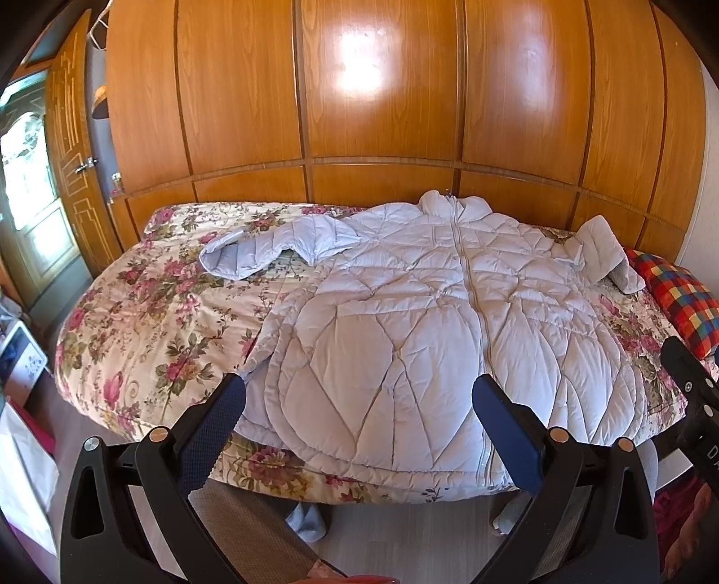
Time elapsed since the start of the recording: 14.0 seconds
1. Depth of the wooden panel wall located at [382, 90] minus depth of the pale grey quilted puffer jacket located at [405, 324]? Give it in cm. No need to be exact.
20 centimetres.
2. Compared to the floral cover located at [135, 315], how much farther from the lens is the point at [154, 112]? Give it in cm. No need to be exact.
15 centimetres.
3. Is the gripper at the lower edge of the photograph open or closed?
The gripper is open.
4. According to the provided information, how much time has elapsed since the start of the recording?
14.0 seconds
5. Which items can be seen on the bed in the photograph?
Quilted jacket, floral cover, checked cushion
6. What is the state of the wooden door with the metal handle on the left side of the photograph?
Open
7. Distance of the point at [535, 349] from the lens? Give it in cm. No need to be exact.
27 centimetres.
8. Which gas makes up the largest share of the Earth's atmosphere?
Nitrogen
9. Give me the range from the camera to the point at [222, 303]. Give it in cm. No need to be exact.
43 centimetres.
